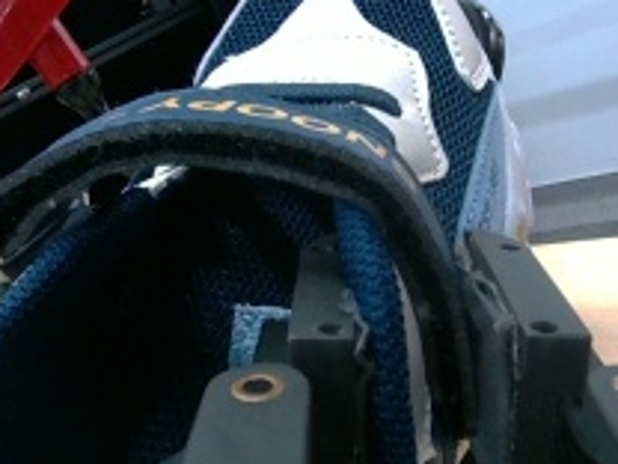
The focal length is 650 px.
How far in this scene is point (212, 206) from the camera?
0.13 m

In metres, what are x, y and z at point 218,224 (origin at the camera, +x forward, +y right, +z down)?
(0.128, -0.017, -0.001)

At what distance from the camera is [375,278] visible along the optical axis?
0.09 metres

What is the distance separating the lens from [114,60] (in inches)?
57.01

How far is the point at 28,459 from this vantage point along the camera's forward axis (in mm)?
96

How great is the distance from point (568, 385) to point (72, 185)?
71 mm

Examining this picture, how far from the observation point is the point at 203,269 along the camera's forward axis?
127mm

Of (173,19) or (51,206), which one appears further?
(173,19)

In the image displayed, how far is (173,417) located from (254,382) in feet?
0.18

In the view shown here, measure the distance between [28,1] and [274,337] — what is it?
174 mm

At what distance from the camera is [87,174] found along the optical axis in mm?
93

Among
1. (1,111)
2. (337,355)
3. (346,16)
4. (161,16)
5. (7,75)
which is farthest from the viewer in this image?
(161,16)

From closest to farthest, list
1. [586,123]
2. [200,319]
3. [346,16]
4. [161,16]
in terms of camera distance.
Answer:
[200,319]
[346,16]
[161,16]
[586,123]

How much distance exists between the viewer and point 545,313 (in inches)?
3.05

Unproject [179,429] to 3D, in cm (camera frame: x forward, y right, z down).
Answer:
(12.0, -2.4, 3.7)

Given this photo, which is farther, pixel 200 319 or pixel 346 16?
pixel 346 16

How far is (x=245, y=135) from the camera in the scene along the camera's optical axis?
0.09 metres

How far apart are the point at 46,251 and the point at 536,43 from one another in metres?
1.76

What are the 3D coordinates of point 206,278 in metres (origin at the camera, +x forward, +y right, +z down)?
(0.127, -0.020, 0.009)

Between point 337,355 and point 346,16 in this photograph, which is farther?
point 346,16

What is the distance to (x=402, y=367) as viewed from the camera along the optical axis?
8.3 centimetres

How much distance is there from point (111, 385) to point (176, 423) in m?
0.01

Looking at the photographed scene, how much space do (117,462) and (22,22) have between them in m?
0.16
